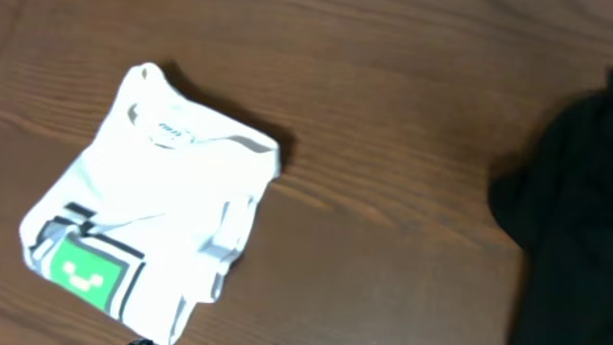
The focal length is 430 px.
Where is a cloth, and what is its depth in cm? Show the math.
Position in the image: (134, 232)
Edge pixels: (91, 303), (214, 111)
Size in pixels = sqrt((214 - 91)^2 + (303 - 111)^2) = 228 px
True size: about 19.9 cm
Depth = focal length * true size / size in pixels = 430 * 19.9 / 228 = 37.5 cm
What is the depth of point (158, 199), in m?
0.385
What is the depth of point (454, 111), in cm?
38.7
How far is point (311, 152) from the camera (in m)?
0.405
